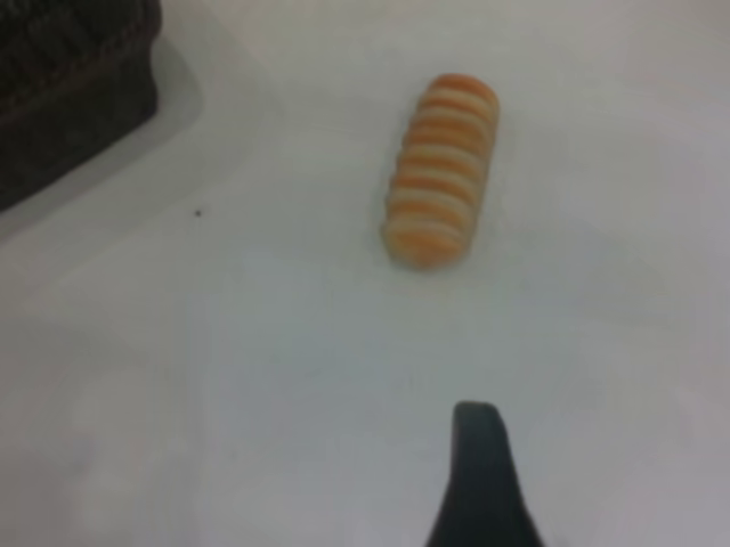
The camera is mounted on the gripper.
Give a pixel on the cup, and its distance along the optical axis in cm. cup not found
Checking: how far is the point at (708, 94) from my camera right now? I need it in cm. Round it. 52 centimeters
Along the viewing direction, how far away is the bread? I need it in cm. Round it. 46 centimeters
